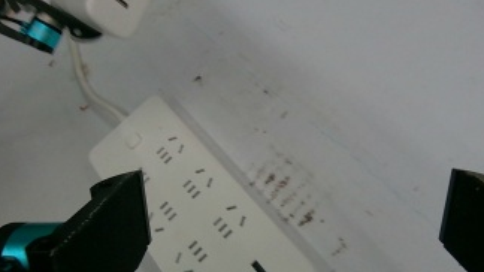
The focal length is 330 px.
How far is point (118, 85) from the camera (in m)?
0.356
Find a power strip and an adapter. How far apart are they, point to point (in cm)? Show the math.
Power strip: at (200, 244), depth ≈ 23.9 cm
Adapter: at (103, 3), depth ≈ 16.0 cm
Gap across the image ≈ 14.3 cm
Depth gap = 23.9 − 16.0 = 7.9 cm
Total distance = √(gap across the image² + depth gap²) = √(14.3² + 7.9²) = 16.3 cm
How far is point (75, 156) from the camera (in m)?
0.336
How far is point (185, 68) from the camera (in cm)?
34.1
